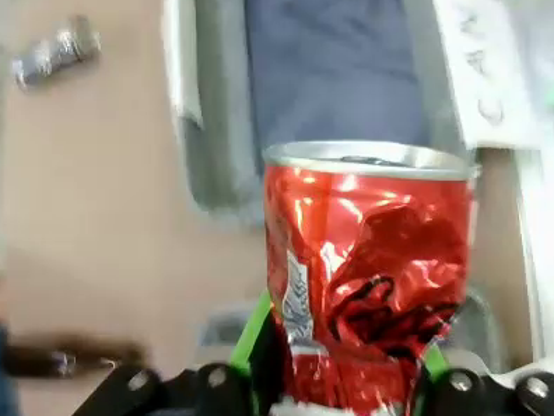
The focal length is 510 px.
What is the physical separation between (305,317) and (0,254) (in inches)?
23.65

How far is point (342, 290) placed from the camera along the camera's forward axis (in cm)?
10.0

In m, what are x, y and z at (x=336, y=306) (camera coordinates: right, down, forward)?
(0.012, 0.020, 0.101)

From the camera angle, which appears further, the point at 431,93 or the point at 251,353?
the point at 431,93

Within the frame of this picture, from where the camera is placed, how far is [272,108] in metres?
0.475

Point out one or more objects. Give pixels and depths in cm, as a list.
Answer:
- red can (365, 301): 10.1 cm

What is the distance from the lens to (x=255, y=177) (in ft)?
1.534

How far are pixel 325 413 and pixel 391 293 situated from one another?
0.038m

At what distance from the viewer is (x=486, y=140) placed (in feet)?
1.051

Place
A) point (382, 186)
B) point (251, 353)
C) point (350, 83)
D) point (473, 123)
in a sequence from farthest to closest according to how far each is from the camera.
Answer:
point (350, 83) → point (473, 123) → point (251, 353) → point (382, 186)

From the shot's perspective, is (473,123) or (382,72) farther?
(382,72)

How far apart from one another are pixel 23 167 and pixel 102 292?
20.2 cm

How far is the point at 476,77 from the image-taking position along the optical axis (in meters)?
0.329

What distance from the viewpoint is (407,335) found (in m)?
0.105

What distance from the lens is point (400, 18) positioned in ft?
1.451

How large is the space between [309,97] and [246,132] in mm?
68

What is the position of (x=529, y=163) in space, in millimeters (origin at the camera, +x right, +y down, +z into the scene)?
(284, -50, 523)

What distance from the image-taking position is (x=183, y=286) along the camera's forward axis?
492 millimetres
